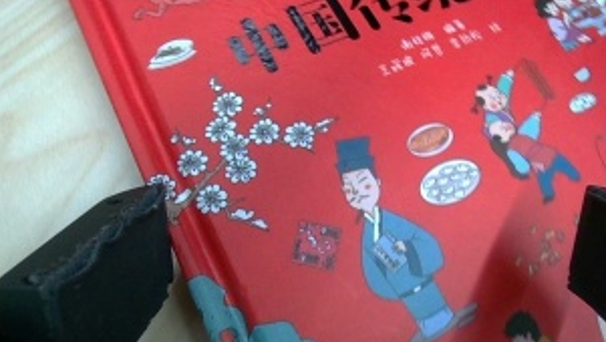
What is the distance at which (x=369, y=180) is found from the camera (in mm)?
99

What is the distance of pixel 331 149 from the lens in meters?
0.101

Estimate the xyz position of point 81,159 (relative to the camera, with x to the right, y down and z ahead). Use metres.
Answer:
(-0.056, -0.003, 0.113)

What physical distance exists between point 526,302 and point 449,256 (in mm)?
19

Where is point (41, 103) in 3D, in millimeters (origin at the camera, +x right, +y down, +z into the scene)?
(-68, -18, 118)

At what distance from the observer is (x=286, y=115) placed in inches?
4.06

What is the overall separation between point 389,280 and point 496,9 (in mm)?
86

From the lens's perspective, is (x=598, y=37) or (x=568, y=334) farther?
(x=598, y=37)

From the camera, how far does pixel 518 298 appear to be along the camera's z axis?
9.1 cm

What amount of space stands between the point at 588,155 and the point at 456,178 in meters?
0.036

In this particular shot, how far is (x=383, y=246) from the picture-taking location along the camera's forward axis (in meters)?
0.094

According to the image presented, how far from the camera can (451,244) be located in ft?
0.309

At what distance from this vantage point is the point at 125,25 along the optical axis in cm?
11.0

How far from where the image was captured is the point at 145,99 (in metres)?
0.104

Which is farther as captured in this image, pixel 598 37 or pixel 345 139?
pixel 598 37

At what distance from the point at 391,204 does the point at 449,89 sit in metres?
0.035

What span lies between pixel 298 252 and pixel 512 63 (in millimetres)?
77

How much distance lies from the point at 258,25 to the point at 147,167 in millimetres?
46

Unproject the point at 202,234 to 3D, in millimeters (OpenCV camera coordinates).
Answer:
(-21, 13, 93)

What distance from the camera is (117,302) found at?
69 millimetres
